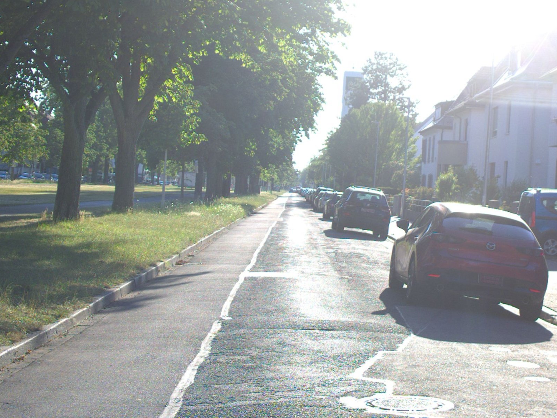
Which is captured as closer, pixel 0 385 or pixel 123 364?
pixel 0 385

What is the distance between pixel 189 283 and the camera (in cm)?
1907

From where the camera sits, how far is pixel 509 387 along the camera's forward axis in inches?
371

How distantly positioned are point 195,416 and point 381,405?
1.49 meters

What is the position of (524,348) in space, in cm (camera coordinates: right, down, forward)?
(248, 140, 1204)

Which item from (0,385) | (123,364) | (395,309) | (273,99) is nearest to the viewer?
(0,385)

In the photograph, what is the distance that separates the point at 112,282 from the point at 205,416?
29.2 feet

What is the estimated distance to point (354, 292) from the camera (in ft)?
58.1

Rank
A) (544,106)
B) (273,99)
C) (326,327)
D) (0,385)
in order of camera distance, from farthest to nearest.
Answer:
(273,99), (544,106), (326,327), (0,385)

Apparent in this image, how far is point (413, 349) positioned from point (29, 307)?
13.8ft

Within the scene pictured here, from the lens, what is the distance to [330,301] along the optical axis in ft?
52.8

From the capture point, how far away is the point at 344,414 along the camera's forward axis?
320 inches

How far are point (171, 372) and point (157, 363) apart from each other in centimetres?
48

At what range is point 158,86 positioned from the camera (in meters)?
40.0

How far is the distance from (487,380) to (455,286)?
5931 millimetres

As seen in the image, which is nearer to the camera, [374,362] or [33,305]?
[374,362]

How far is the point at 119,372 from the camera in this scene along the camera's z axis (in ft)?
31.9

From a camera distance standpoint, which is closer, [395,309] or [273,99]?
[395,309]

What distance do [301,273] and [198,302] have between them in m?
5.33

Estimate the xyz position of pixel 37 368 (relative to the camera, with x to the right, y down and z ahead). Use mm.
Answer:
(-2046, 1338, 10121)

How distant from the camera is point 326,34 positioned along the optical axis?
35742mm

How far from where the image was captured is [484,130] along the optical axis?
3092 inches

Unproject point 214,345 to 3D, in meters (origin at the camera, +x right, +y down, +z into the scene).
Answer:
(-0.61, 1.29, 11.40)
